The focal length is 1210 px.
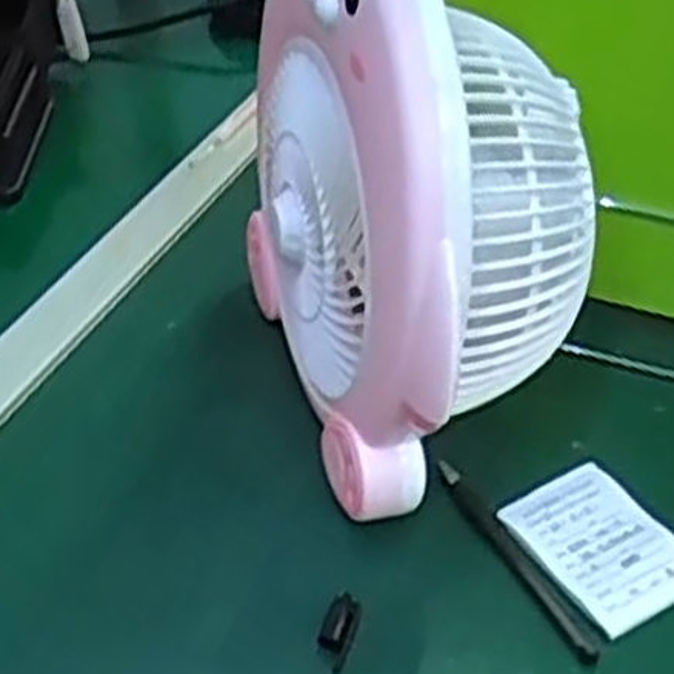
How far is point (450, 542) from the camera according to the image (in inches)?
23.96

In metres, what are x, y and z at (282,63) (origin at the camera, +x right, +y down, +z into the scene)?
(-0.028, -0.141, 0.627)

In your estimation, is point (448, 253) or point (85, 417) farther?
point (85, 417)

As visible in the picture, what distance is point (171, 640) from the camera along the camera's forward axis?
572mm

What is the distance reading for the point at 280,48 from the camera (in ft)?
2.082

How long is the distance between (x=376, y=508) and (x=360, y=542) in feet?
0.072

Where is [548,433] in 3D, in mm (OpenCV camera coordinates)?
(117, 53, 671)

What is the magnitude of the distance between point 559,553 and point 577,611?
0.034 m

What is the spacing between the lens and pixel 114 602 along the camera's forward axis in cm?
59.0

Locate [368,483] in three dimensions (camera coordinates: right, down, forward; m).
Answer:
(0.015, 0.071, 0.590)

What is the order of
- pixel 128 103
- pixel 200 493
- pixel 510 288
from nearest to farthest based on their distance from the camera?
1. pixel 510 288
2. pixel 200 493
3. pixel 128 103

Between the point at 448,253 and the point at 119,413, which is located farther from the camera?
the point at 119,413

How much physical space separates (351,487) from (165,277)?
20.6cm

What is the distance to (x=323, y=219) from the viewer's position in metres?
0.571

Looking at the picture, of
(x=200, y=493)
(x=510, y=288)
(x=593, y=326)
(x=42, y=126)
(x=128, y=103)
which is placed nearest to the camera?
(x=510, y=288)

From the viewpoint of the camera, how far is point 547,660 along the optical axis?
556 mm

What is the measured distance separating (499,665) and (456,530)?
0.082 m

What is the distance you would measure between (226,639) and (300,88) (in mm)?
266

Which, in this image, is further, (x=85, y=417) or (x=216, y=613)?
(x=85, y=417)

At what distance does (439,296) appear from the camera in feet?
1.656

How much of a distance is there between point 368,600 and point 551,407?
0.172 metres

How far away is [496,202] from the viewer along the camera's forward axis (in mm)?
530

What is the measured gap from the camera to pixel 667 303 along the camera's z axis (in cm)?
71.4
